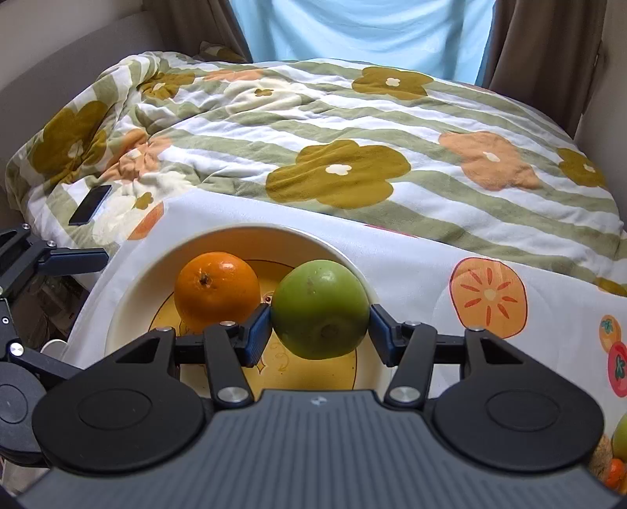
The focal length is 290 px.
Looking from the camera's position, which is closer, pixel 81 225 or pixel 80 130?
pixel 81 225

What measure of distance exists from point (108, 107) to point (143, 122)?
14.0 cm

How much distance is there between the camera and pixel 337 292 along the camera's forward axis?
0.411ft

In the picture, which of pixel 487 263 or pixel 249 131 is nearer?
pixel 487 263

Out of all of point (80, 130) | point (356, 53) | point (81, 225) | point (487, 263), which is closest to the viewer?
point (487, 263)

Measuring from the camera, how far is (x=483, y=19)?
87.0 centimetres

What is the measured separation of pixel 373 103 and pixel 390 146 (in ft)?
0.83

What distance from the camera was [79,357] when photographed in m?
0.18

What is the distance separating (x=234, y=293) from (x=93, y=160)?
2.608 feet

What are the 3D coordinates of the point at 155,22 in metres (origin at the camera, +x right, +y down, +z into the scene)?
(-0.843, -1.148, 1.017)

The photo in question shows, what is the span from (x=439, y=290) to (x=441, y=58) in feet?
4.44

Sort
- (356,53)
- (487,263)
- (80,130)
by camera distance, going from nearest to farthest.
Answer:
(487,263) < (80,130) < (356,53)

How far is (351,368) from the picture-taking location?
181 millimetres

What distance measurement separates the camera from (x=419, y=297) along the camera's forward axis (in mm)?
223

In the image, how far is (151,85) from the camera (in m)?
0.86

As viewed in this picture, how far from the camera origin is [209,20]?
112.0cm

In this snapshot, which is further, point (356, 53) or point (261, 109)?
point (356, 53)

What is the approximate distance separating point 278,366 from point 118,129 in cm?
87.7

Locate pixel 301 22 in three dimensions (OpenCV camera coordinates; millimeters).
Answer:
(-79, -1071, 1127)

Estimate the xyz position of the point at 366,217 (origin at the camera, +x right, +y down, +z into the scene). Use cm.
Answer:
(8.4, -4.2, 49.7)

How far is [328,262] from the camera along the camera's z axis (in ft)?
0.46

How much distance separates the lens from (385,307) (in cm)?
21.9

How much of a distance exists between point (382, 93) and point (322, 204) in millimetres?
557
